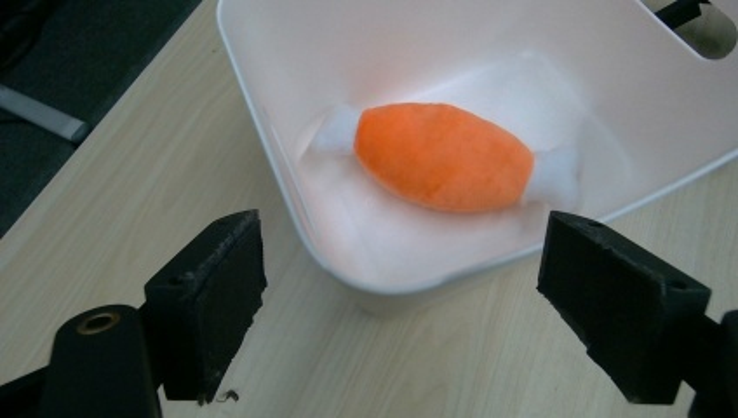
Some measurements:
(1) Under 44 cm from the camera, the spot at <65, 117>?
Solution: Nope.
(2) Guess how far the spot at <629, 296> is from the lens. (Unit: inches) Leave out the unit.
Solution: 2.8
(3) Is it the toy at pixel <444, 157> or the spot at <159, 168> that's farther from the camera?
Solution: spot at <159, 168>
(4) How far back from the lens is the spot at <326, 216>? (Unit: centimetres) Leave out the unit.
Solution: 28.7
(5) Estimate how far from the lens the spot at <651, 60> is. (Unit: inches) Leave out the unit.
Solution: 9.8
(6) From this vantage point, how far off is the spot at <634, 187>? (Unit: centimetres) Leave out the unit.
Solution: 27.3
